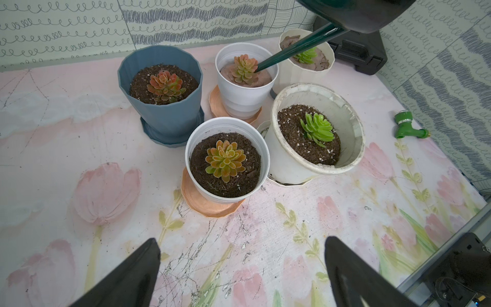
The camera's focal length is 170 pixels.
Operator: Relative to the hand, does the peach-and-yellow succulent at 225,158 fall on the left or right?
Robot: left
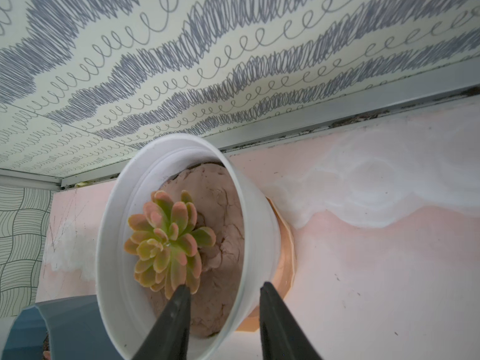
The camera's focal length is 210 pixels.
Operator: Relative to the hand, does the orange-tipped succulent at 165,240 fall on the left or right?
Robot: left
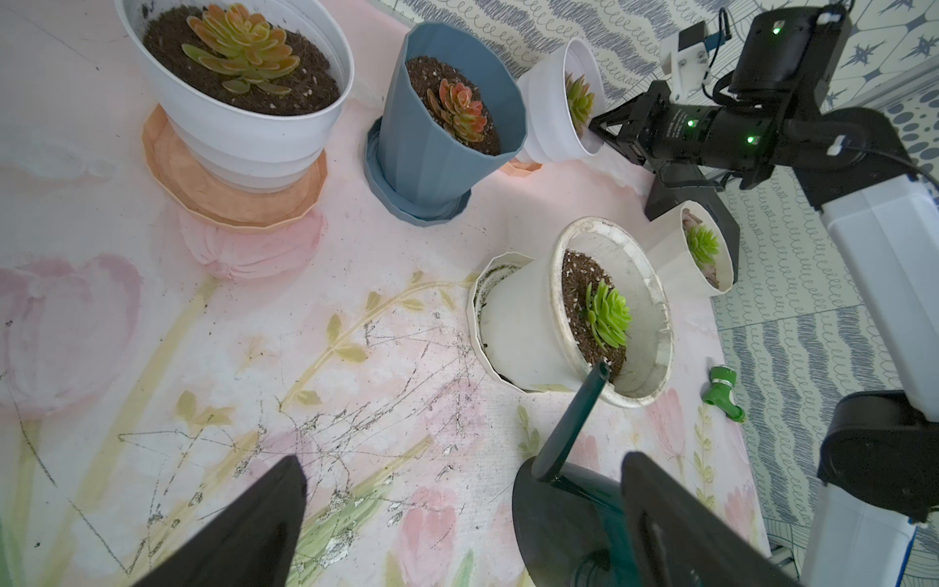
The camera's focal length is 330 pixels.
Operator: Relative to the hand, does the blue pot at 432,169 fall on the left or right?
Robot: left
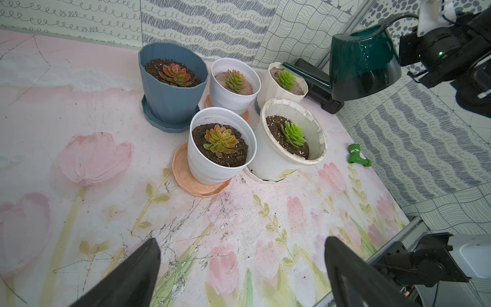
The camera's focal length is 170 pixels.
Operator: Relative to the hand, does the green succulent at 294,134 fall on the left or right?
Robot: right
